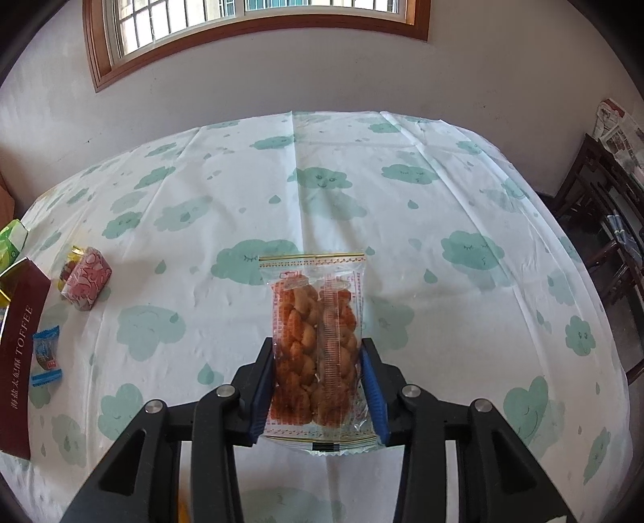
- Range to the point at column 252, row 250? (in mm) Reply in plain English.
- Estimated at 189 millimeters.
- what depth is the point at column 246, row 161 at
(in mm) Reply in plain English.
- Roughly 274 millimeters from the viewpoint.
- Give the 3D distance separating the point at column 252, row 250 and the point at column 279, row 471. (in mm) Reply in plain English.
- Estimated: 155 millimeters.
